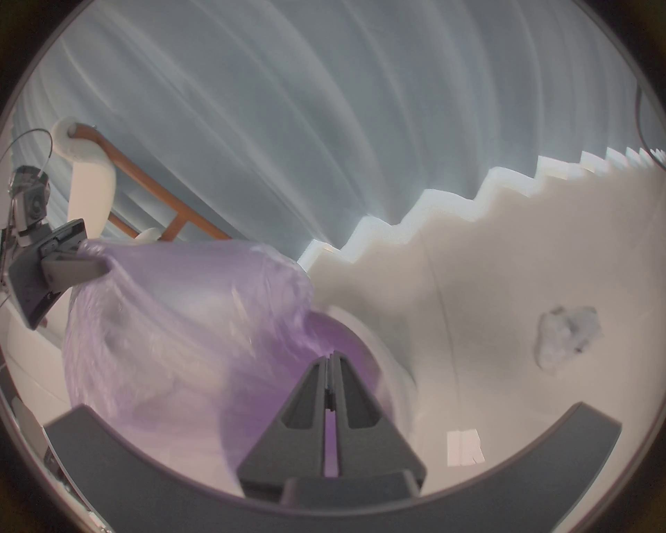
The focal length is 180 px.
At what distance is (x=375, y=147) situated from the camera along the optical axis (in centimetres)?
29.3

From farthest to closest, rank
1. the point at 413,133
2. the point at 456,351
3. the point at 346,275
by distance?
the point at 346,275, the point at 413,133, the point at 456,351

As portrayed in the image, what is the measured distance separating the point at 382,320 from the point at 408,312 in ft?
0.19

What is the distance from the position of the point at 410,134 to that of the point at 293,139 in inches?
9.76

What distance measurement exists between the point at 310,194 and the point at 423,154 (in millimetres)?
279

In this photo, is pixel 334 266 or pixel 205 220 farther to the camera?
pixel 334 266

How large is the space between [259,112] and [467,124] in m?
0.38

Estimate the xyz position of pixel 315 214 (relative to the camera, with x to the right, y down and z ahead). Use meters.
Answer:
(-0.041, -0.124, 0.421)

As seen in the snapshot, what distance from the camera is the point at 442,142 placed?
0.975ft

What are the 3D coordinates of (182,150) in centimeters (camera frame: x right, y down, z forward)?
(-33.5, -25.9, 28.3)

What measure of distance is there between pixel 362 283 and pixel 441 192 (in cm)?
33.9

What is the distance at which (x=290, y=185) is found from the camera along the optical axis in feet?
1.17

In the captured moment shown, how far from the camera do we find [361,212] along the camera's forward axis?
0.49m

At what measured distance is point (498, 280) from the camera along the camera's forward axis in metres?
0.26

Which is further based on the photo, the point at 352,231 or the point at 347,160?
the point at 352,231

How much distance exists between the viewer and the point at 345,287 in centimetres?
46.8

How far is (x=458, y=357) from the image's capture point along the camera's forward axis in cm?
24.7

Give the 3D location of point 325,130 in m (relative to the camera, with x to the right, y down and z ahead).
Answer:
(-0.013, -0.277, 0.314)

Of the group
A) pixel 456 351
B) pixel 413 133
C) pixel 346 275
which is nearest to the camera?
pixel 456 351

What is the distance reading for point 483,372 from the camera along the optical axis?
0.21 m

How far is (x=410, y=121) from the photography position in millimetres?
293

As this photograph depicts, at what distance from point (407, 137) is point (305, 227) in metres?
0.39

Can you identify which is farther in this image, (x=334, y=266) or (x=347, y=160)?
(x=334, y=266)
